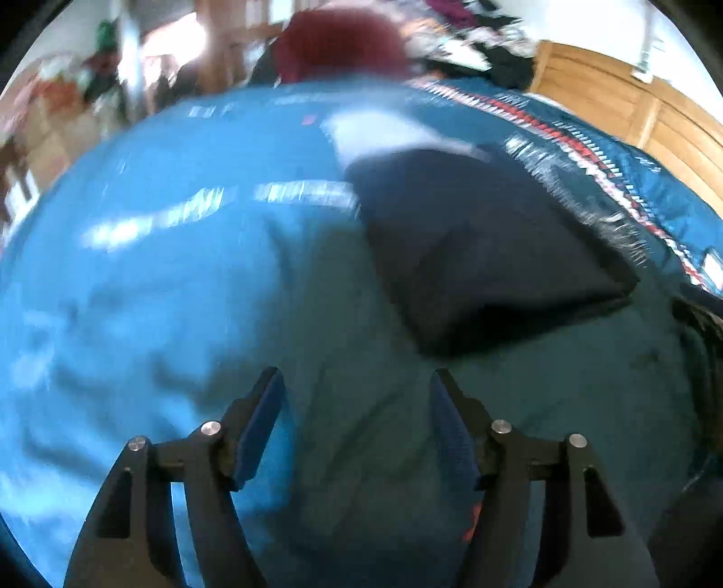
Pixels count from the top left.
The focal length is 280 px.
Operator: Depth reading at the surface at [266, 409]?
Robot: about 90 millimetres
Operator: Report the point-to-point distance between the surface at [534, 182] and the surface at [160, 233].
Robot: about 420 millimetres
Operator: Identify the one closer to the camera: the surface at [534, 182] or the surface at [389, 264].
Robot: the surface at [389, 264]
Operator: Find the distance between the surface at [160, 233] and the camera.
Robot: about 200 millimetres
